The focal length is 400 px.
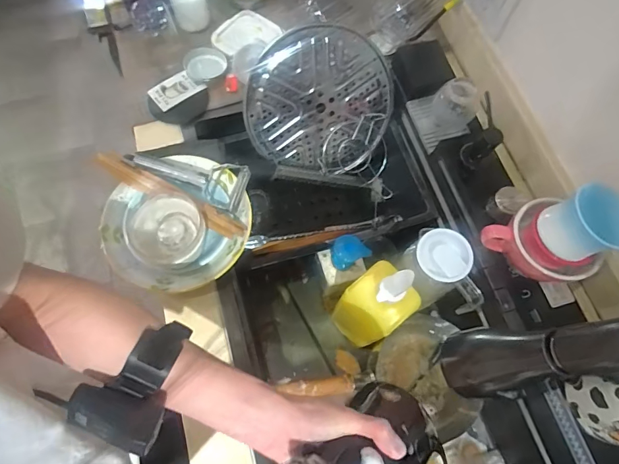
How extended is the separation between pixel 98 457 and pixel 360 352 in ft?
1.546

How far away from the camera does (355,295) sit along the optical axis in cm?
55.0

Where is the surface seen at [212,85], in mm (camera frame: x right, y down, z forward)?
(-155, -234, 642)

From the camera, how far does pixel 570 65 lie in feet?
1.741

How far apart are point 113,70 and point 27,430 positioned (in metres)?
1.811

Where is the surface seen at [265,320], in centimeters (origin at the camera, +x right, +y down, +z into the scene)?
(-7.7, 15.5, 70.7)

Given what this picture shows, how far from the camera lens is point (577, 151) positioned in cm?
53.6

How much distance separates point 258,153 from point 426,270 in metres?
0.339

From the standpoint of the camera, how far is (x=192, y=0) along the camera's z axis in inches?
25.22

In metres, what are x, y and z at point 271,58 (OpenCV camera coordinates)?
(-0.058, -0.267, 0.621)

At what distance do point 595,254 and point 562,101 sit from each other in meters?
0.228

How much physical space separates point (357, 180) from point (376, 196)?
0.046 metres

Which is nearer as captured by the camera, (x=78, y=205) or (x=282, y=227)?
(x=282, y=227)

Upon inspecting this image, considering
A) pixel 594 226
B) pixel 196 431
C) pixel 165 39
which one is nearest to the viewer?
pixel 594 226

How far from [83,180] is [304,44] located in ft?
3.864

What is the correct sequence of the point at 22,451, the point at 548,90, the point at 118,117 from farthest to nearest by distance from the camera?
1. the point at 118,117
2. the point at 548,90
3. the point at 22,451

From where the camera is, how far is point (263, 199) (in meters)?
0.638

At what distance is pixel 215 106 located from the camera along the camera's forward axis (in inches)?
25.40

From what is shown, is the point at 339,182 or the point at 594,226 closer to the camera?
the point at 594,226

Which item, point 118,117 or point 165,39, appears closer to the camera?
point 165,39

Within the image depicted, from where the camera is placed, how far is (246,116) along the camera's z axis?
648mm

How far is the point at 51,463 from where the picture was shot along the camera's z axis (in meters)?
0.286

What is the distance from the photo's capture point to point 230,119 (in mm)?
647
